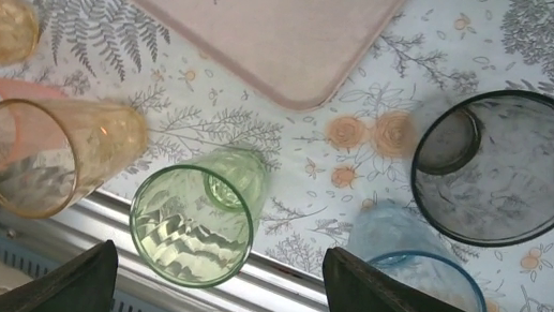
Input: Is the gripper lined up with the beige tray at (x=289, y=14) to within 3 cm? Return JSON.
Output: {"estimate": false}
Input: Quick check: fingertips to the beige tray at (x=289, y=14), along the approach axis, how far in cm? Return JSON.
Output: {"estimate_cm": 25.6}
